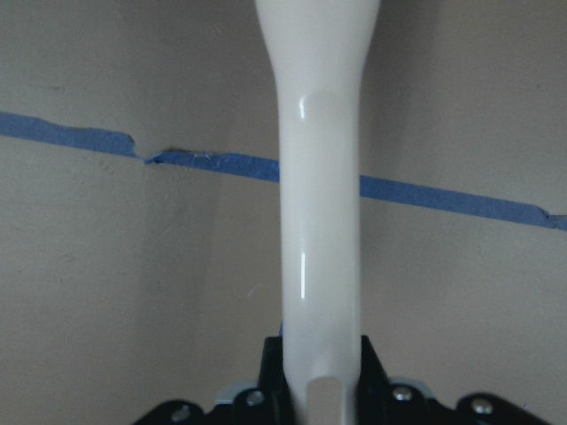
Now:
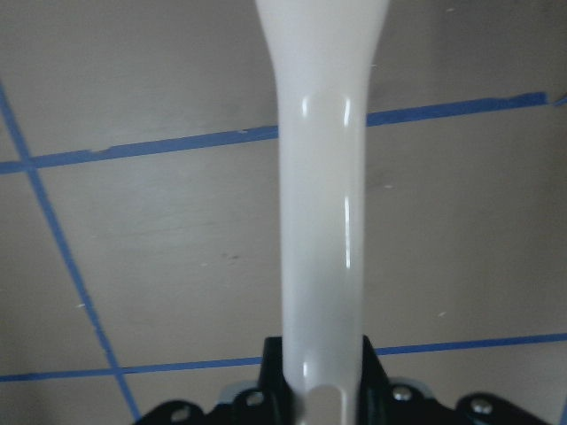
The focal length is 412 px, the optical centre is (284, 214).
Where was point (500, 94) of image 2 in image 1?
[55, 117]
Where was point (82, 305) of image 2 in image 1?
out of view
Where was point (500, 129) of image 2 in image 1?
[62, 179]
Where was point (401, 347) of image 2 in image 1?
out of view
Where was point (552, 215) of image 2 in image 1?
[164, 340]
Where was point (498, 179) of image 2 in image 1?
[69, 261]
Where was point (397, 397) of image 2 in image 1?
on the gripper
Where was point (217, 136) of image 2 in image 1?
out of view
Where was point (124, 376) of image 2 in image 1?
out of view
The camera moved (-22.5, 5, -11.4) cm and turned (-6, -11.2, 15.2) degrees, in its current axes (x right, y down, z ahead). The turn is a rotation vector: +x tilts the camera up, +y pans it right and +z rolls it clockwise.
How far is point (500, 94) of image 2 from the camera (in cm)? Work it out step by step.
In image 1: (55, 117)
Lens distortion: small
Corrected for the turn = (55, 117) rotated by (6, 11.2, -15.2) degrees = (126, 131)
Disparity in x = 126 − 500 = -374 px
Pixels from centre = 126 − 284 = -158 px
Depth = (focal length × move right − pixels from centre × move ahead) / disparity = (412 × (-22.5) − (-158) × (-11.4)) / (-374) = (-9270 − 1801.2) / (-374) = -11071.2 / (-374) = 29.6 cm
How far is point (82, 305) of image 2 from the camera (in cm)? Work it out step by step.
In image 1: out of view, so can't triangulate
Depth by eye ≈ 40.0 cm
